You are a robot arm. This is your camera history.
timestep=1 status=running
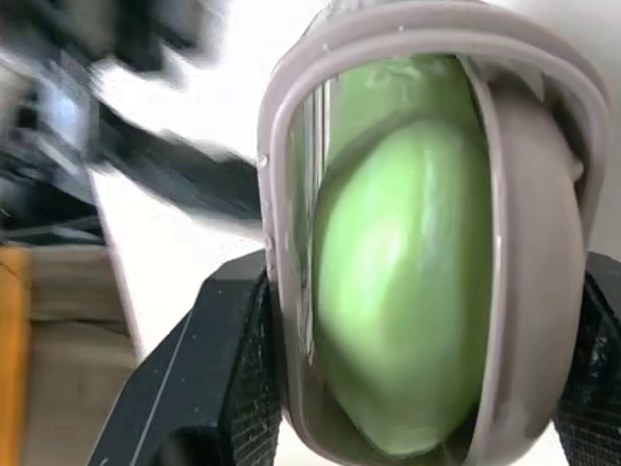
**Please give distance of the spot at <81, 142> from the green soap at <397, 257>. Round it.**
12 cm

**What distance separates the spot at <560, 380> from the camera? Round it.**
6 cm

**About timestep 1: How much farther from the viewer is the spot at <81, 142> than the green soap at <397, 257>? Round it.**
10 cm

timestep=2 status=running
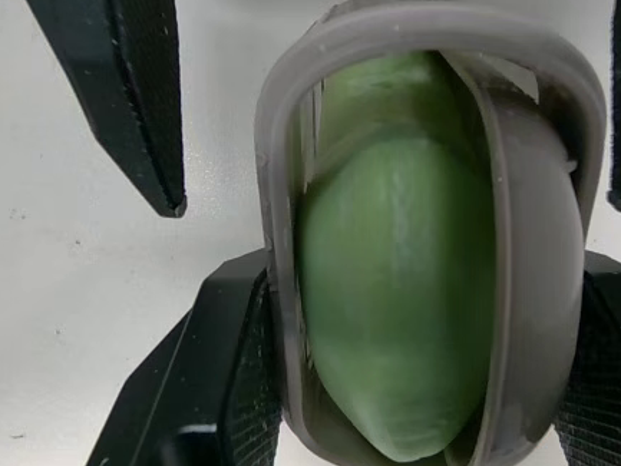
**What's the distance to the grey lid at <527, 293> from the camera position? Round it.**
6 cm

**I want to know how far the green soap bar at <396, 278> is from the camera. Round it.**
6 cm

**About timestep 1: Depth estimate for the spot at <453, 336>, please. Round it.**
6 cm

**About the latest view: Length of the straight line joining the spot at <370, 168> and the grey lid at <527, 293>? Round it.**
2 cm

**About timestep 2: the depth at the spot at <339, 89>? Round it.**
7 cm

